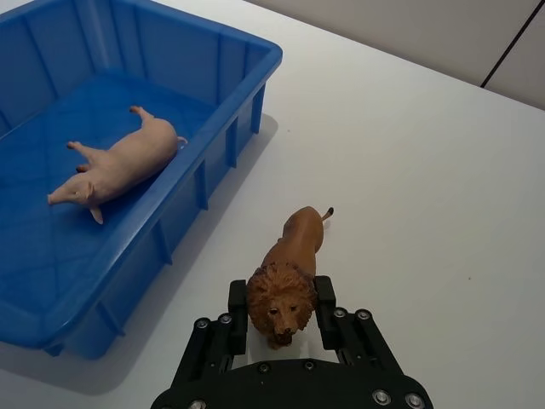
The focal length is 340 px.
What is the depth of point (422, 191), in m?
0.28
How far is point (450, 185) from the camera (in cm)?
29.1
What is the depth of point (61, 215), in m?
0.22
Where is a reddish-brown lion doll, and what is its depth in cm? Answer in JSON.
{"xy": [294, 247], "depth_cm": 16.8}
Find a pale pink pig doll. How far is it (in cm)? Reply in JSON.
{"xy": [120, 166], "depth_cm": 21.1}
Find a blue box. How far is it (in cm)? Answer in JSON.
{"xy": [266, 62], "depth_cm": 23.4}
